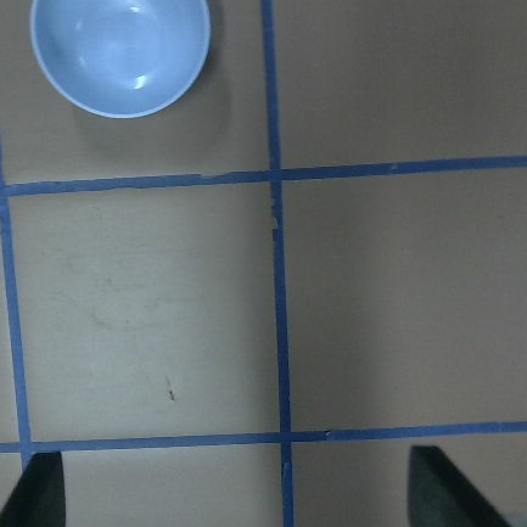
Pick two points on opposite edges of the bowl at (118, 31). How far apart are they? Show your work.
Physical span ≈ 13.4 cm
Edge pixels: (32, 41), (208, 41)
Apparent span = 208 - 32 = 176 px
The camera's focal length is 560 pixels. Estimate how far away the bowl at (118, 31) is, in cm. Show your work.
Distance = focal length · physical span / apparent span = 560 · 13.4 / 176 = 42.6 cm
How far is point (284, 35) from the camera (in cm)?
47.8
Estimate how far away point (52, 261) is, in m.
0.506
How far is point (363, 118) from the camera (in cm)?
48.6
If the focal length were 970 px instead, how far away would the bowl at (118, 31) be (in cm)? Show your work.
Distance = focal length · physical span / apparent span = 970 · 13.4 / 176 = 73.9 cm
